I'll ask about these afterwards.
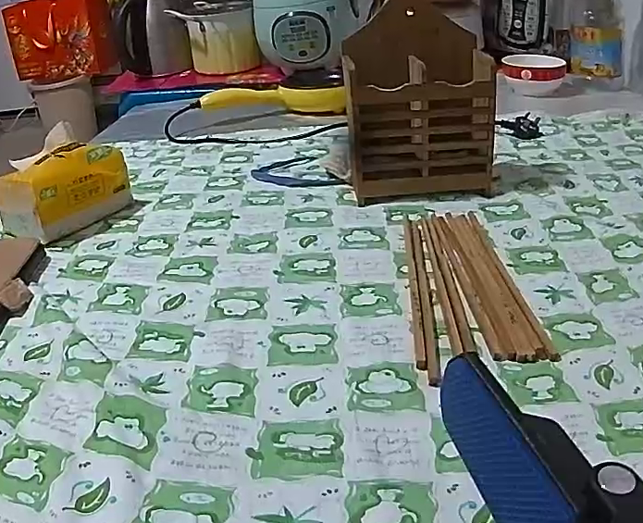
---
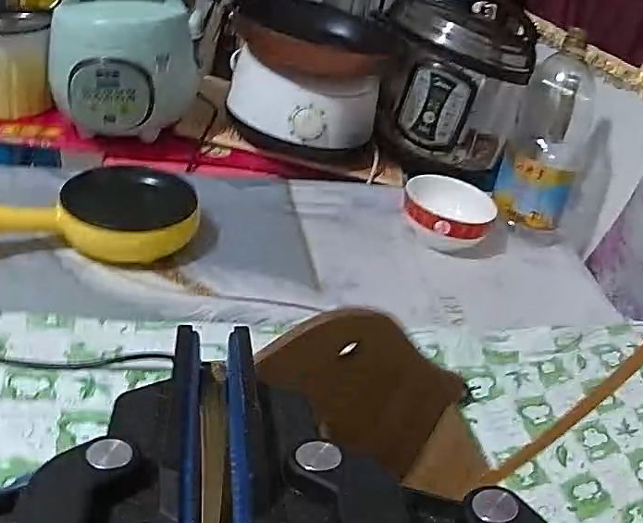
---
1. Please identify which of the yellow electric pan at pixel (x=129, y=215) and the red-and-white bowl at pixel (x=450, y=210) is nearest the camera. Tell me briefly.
That would be the yellow electric pan.
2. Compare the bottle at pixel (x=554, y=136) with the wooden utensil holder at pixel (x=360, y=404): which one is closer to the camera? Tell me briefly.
The wooden utensil holder is closer.
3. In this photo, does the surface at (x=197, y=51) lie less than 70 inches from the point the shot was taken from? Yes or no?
Yes
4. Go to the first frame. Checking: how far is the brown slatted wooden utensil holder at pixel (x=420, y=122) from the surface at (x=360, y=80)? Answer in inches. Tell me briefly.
Best guess: 2.9 inches.
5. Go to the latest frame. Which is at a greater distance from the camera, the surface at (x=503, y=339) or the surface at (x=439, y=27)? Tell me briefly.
The surface at (x=439, y=27) is the more distant one.
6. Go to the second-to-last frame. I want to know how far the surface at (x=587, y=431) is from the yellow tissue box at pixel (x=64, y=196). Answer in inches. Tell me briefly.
It's about 18.7 inches.
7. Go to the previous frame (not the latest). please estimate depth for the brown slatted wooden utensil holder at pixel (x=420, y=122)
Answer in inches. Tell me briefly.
I'd estimate 20.9 inches.
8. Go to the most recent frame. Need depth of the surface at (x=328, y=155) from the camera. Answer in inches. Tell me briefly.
31.3 inches.
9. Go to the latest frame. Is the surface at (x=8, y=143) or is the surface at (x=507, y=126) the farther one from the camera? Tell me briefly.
The surface at (x=507, y=126), I'd say.
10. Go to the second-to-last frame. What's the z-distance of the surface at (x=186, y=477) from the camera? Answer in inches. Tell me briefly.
It's about 10.5 inches away.
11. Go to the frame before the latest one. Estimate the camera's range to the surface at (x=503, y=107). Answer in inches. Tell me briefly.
Close to 34.8 inches.
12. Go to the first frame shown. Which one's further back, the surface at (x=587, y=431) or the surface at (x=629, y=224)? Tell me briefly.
The surface at (x=629, y=224) is further away.
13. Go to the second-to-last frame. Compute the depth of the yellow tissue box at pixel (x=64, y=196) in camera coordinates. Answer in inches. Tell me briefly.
That's 19.7 inches.
